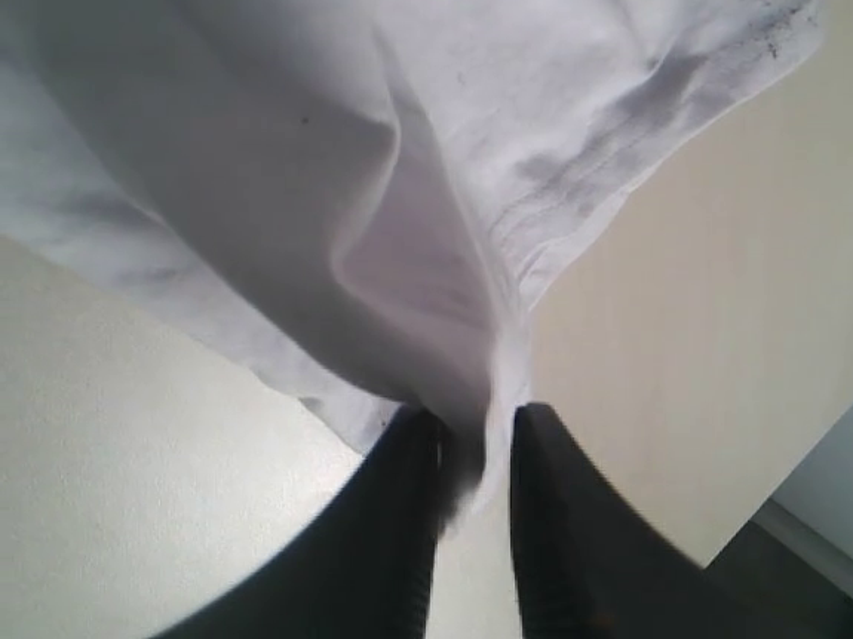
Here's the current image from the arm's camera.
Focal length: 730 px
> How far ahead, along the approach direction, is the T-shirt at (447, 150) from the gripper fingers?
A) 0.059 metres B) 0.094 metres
B
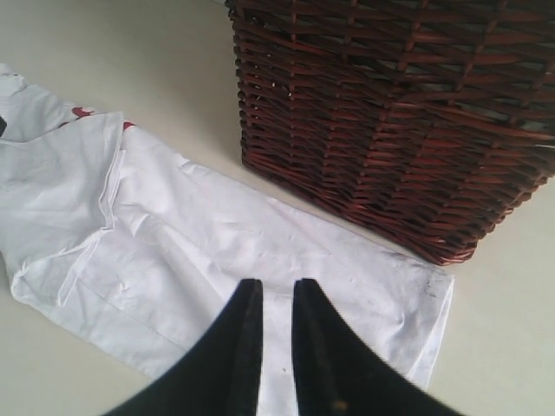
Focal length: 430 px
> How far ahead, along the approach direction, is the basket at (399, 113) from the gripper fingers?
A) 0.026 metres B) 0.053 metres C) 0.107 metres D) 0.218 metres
D
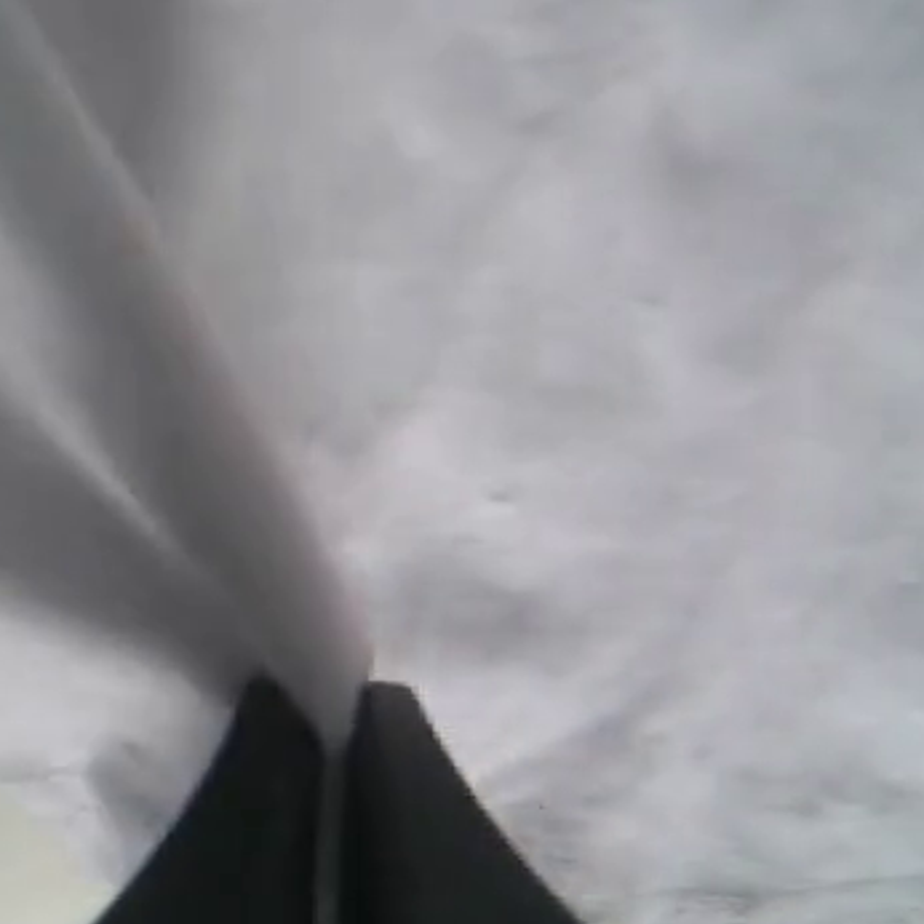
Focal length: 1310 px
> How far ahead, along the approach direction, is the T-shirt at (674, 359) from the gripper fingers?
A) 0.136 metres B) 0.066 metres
B
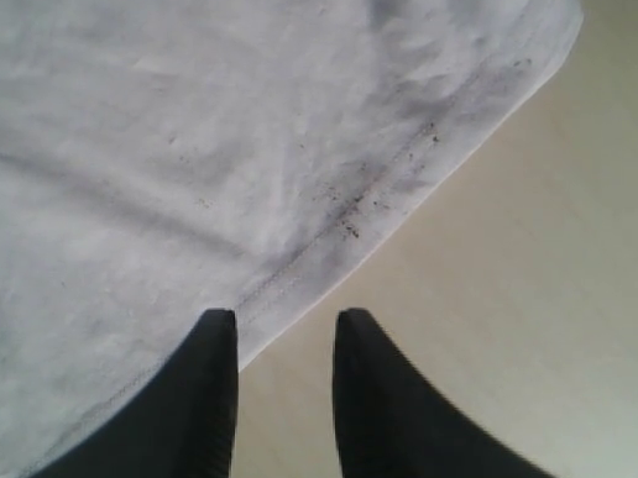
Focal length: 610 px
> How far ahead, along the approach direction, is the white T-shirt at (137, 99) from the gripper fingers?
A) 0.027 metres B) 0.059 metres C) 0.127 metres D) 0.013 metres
C
